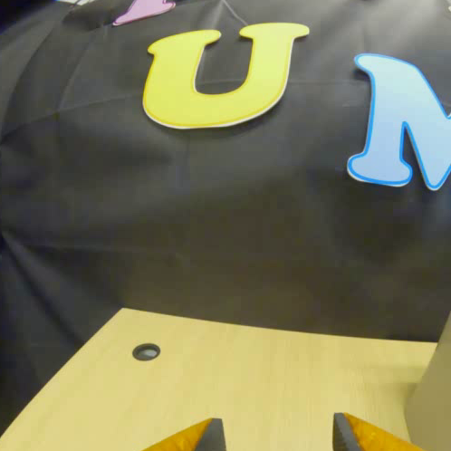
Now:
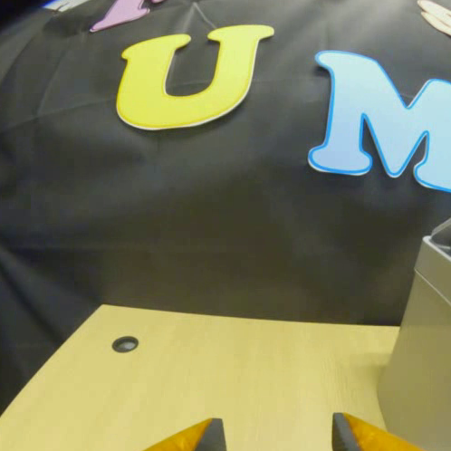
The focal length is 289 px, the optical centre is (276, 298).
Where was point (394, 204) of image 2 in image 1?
[432, 217]
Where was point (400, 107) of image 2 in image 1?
[441, 116]
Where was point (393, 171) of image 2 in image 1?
[433, 183]
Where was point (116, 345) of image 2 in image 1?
[136, 352]
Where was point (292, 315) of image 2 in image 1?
[321, 328]
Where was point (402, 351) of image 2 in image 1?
[435, 369]
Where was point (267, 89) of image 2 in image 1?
[304, 91]
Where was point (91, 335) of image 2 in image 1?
[111, 340]
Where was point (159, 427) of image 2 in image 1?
hidden
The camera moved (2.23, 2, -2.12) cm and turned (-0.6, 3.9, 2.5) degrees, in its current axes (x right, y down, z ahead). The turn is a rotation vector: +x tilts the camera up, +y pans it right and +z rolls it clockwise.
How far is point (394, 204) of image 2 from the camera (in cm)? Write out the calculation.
In image 1: (432, 217)
Lens distortion: too large to triangulate
Depth: about 51.9 cm
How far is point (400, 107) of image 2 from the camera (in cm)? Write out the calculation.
In image 1: (441, 116)
Lens distortion: too large to triangulate
Depth: about 42.3 cm
